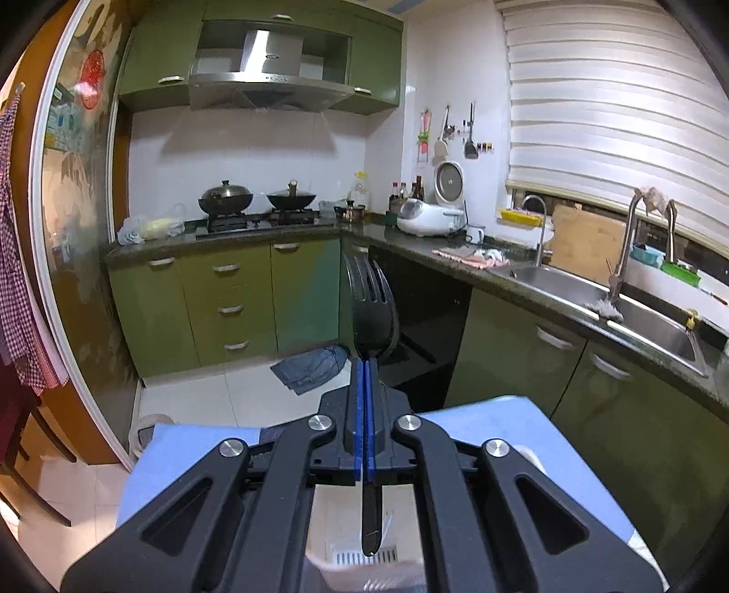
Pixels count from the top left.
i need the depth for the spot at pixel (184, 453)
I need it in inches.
10.8 inches, roughly.
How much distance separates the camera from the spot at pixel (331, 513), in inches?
I'd say 9.2 inches.
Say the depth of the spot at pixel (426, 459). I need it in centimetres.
Roughly 6.3 centimetres.
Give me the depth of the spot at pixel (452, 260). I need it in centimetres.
That's 94.4 centimetres.
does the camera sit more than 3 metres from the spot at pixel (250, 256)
no
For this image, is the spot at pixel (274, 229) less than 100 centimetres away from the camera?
no
